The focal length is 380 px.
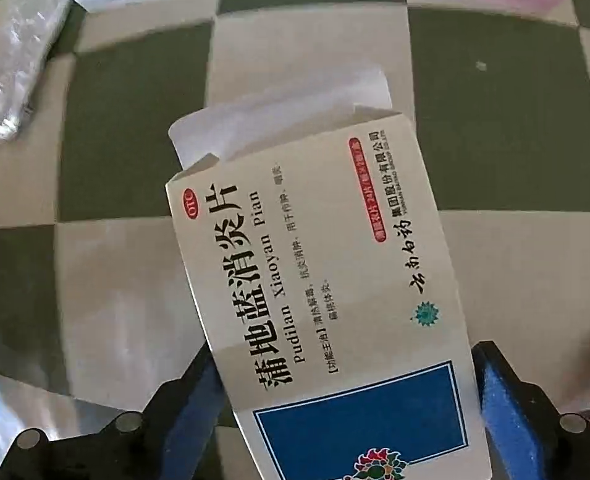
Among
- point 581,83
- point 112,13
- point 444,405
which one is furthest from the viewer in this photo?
point 112,13

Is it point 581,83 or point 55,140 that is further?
point 55,140

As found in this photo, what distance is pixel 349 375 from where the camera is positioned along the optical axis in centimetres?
11.3

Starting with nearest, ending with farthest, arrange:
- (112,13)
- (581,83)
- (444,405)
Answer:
(444,405) < (581,83) < (112,13)

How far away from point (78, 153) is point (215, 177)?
14.8cm

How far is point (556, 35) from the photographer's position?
15.9cm

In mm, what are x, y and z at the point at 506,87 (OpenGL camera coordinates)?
(109, 82, -167)

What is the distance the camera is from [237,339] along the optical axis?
0.385 feet

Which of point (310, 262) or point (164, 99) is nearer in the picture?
point (310, 262)

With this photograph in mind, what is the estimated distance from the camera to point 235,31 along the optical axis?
0.190 meters

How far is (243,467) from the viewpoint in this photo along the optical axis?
18.9cm

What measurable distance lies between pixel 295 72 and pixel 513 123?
11.7cm

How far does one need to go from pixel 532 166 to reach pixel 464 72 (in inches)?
2.41

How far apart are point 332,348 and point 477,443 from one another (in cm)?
6.2

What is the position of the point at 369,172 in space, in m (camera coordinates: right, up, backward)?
(0.022, 0.020, -0.112)

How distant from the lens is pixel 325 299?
0.114m

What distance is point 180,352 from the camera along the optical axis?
19.5cm

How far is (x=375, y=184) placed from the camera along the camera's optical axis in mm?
112

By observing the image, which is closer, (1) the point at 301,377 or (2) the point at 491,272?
(1) the point at 301,377

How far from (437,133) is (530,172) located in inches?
2.09

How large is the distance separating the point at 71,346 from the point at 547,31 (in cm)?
35.0

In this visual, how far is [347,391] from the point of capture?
0.372ft

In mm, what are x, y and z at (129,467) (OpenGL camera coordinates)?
(-37, -48, -66)
